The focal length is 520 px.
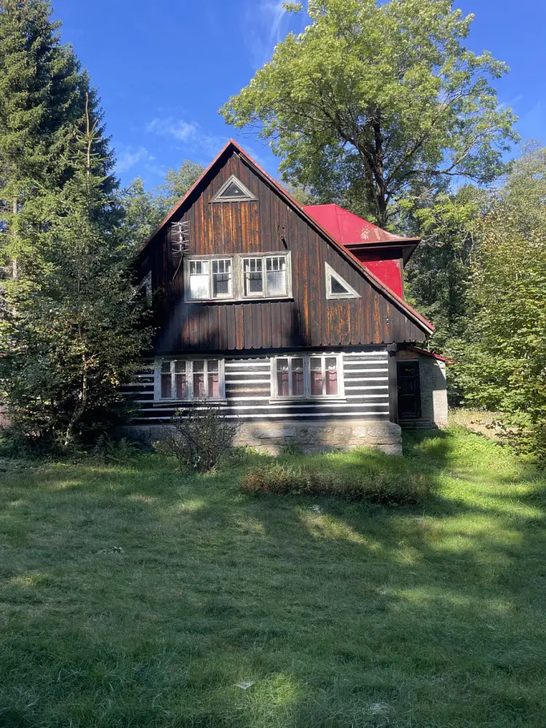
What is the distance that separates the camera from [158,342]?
1552 cm

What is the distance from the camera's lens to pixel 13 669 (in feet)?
11.8

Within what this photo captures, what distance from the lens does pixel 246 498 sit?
9672 millimetres

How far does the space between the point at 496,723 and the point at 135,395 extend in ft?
44.3

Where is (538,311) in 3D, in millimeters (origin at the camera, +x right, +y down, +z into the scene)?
(6556, -1286, 12922)

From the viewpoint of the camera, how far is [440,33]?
88.8ft

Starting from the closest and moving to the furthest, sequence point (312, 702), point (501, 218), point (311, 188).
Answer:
point (312, 702), point (501, 218), point (311, 188)

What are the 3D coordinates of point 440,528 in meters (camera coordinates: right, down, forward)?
(2.66, 2.63, 8.34)

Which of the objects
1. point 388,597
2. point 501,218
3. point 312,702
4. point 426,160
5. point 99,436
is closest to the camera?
point 312,702

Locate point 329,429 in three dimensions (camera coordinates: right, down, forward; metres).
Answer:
(1.62, 1.90, 15.05)

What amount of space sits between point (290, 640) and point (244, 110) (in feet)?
92.9

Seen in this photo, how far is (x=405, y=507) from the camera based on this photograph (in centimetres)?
955

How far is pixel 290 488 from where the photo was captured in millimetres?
10016

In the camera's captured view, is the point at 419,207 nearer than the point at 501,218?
No

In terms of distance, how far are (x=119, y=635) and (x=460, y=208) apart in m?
25.6

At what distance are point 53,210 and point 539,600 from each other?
2324 centimetres

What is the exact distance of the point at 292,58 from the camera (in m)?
25.6

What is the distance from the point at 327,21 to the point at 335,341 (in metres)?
19.3

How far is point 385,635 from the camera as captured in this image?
4.59 meters

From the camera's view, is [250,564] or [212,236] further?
[212,236]

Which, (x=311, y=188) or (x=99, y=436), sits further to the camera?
(x=311, y=188)

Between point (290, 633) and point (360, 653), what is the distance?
0.67 metres

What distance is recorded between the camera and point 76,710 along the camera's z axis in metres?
3.17
